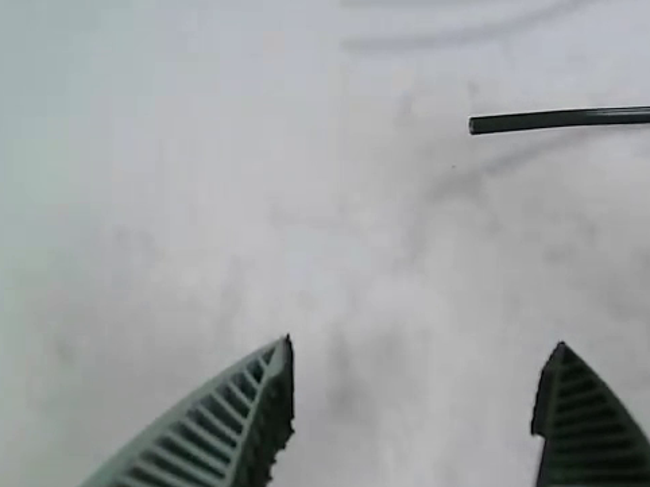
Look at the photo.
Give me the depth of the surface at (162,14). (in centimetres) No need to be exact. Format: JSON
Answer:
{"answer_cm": 21}
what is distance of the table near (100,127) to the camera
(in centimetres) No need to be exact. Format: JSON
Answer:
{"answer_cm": 20}
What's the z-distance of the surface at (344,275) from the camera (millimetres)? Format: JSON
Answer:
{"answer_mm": 174}
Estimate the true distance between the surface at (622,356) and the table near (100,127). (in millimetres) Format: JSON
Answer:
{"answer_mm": 171}
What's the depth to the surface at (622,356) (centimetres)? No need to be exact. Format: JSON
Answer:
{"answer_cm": 16}
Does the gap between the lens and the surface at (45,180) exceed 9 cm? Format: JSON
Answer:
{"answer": true}
